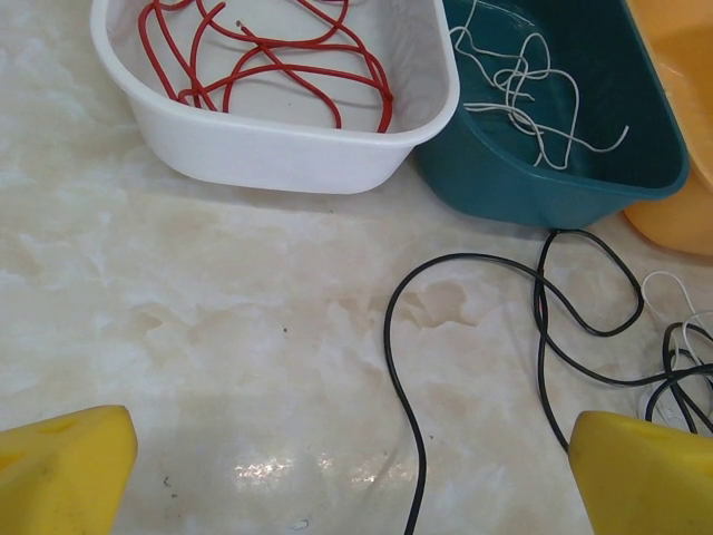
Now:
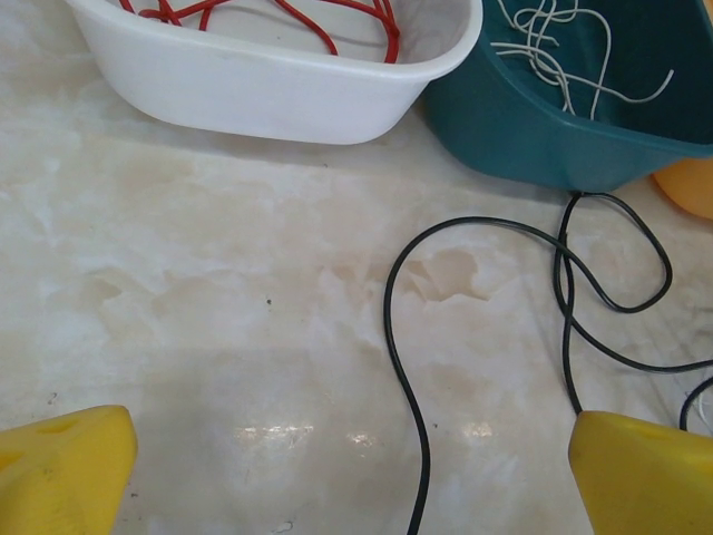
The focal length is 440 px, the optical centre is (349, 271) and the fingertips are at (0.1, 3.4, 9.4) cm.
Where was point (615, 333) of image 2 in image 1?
[592, 354]
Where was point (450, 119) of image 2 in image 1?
[436, 171]
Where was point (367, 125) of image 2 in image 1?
[365, 179]
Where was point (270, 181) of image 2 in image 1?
[284, 226]
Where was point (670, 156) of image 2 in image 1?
[628, 199]
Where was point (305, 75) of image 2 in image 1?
[315, 144]
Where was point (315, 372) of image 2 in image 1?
[326, 390]
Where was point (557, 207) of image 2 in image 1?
[537, 243]
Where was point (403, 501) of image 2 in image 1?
[404, 502]
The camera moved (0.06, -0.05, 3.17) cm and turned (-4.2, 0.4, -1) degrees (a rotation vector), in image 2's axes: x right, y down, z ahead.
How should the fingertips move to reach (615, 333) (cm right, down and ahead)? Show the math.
Match in image 1: (592, 354)
Lens distortion: small
Without the rotation = (592, 354) rotated by (4.2, -0.4, 1) degrees = (584, 325)
Shift in x = 584 - 615 = -31 px
Pixels from centre = 584 - 349 = 235 px
Depth = (focal length * move right - pixels from centre * move ahead) / shift = (440 * 0.06 - 235 * 3.17) / (-31) = (26.4 - 744.95) / (-31) = -718.55 / (-31) = 23.2 cm
Right of the camera ~ 14.2 cm
Down from the camera ~ 3.3 cm
Offset = (right, down, depth) - fingertips = (14.2, 3.3, 23.2) - (0.1, 3.4, 9.4) = (14.1, -0.1, 13.8) cm
Between the fingers? no
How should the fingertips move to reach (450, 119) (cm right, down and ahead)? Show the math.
Match in image 1: (436, 171)
Lens distortion: small
Without the rotation = (436, 171) rotated by (4.2, -0.4, 1) degrees = (437, 138)
Shift in y = 138 - 119 = 19 px
Pixels from centre = 138 - 271 = -133 px
Depth = (focal length * move down - pixels from centre * move ahead) / shift = (440 * (-0.05) - (-133) * 3.17) / 19 = (-22 - (-421.61)) / 19 = 399.61 / 19 = 21.0 cm
Right of the camera = (x - centre x) * depth / focal length = (450 - 349) * 21.0 / 440 = 4.8 cm
Down from the camera = (y - centre y) * depth / focal length = (119 - 271) * 21.0 / 440 = -7.3 cm
Offset = (right, down, depth) - fingertips = (4.8, -7.3, 21.0) - (0.1, 3.4, 9.4) = (4.7, -10.7, 11.6) cm
Between the fingers? no
